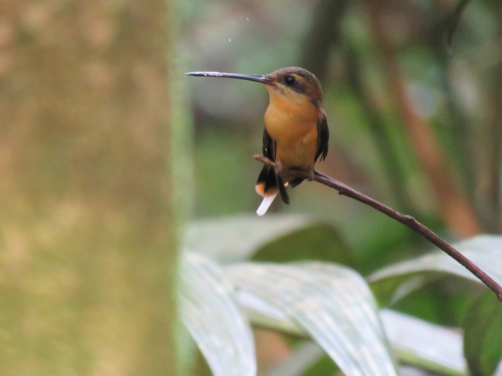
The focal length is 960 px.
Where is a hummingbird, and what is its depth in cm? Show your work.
Position in the image: (288, 128)
Endpoints: (285, 67), (288, 203)
Apparent size = sqrt((288 - 285)**2 + (203 - 67)**2) = 136 px
Actual size ~ 4.6 cm
Depth = focal length * actual size / apparent size = 960 * 4.6 / 136 = 32.5 cm
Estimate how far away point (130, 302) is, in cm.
25.1
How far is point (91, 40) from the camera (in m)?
0.251
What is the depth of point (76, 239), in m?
0.247
